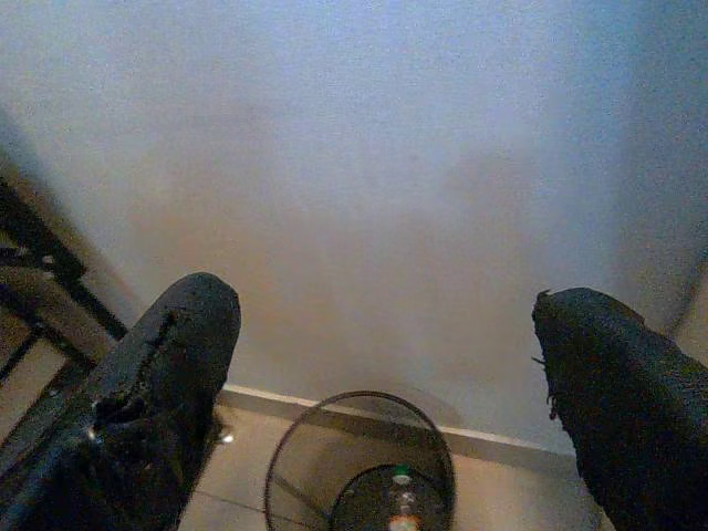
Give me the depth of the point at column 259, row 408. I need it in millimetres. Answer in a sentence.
It's roughly 963 mm from the lens.
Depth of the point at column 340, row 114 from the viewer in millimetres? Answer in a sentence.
It's roughly 384 mm from the lens.
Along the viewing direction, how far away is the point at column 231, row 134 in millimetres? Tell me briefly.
435 mm or so.
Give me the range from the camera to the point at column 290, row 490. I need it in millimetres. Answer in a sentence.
I'd estimate 777 mm.
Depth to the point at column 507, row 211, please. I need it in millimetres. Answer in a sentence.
It's about 405 mm away.
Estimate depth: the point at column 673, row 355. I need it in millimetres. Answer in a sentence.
The camera is 70 mm from the point at column 673, row 355.
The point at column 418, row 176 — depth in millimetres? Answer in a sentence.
It's about 407 mm away.
